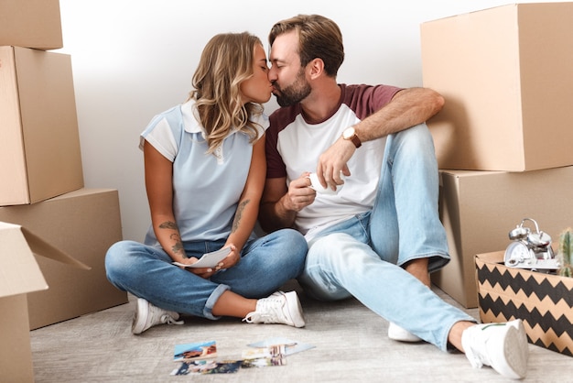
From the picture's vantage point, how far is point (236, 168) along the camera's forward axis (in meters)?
1.93

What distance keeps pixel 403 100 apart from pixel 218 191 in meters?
0.55

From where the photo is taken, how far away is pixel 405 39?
7.38 feet

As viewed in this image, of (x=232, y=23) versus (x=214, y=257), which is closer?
(x=214, y=257)

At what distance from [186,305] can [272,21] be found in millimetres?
963

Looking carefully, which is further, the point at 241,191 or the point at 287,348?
the point at 241,191

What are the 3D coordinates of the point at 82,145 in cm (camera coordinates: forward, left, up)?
(228, 65, 15)

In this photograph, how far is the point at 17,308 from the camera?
1301 millimetres

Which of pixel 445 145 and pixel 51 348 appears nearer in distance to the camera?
pixel 51 348

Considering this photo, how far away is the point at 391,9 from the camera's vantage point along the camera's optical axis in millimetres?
2238

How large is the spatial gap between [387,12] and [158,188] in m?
0.93

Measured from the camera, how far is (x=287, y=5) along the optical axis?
87.4 inches

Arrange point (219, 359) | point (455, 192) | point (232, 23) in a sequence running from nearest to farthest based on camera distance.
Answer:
point (219, 359), point (455, 192), point (232, 23)

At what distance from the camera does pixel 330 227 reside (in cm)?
192

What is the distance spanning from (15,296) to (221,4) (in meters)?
1.24

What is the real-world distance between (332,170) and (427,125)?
0.48 meters

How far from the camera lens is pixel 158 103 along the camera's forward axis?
2.27 m

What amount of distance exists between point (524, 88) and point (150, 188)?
982 mm

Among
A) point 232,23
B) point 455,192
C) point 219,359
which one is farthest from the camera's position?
point 232,23

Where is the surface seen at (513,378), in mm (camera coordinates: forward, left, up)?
(1290, -411, -339)

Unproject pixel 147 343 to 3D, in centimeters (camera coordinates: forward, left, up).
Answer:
(166, 32, -35)

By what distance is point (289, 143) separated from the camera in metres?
2.01

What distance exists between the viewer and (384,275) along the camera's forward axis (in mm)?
1524
